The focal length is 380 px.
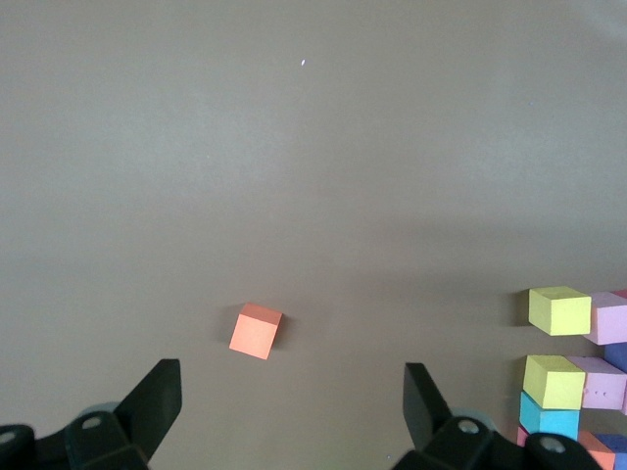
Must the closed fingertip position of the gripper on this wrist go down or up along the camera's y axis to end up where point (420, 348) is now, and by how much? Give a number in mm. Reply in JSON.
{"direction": "down", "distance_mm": 123}

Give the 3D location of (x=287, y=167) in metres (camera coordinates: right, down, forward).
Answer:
(-0.046, -0.113, 0.603)

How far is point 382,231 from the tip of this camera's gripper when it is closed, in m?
0.472

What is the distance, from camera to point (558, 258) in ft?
2.027

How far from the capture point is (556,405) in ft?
1.954

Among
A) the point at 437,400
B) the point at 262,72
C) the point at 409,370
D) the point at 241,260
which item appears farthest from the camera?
the point at 241,260

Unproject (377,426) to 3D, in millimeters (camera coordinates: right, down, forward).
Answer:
(108, 332, 668)

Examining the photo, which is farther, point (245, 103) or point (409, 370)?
point (245, 103)

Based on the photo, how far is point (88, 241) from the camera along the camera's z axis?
62.7 centimetres

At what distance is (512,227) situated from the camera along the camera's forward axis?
2.005ft

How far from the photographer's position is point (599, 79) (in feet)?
1.884

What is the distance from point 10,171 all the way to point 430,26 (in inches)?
27.67

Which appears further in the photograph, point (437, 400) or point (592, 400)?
point (592, 400)

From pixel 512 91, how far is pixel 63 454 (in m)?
0.668

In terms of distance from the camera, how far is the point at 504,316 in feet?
2.081

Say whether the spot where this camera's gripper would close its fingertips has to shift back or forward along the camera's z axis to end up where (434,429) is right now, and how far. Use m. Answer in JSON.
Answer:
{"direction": "back", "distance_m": 0.050}

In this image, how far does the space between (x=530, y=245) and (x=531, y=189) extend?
0.091m

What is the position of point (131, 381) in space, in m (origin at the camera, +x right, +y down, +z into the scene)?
(-0.326, 0.251, 0.664)

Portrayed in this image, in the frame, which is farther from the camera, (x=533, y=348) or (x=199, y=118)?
(x=533, y=348)

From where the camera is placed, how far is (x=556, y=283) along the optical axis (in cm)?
62.5

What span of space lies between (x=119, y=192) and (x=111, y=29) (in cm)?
24.7

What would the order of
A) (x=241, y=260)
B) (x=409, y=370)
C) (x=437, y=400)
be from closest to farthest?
1. (x=437, y=400)
2. (x=409, y=370)
3. (x=241, y=260)

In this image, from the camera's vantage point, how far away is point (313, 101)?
23.08 inches

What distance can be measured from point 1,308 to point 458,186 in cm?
79.7

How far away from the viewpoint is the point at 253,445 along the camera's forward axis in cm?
67.9

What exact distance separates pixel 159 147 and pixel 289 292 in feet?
1.028

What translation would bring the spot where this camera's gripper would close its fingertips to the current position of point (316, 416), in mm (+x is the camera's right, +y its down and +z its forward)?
(11, 251, 504)
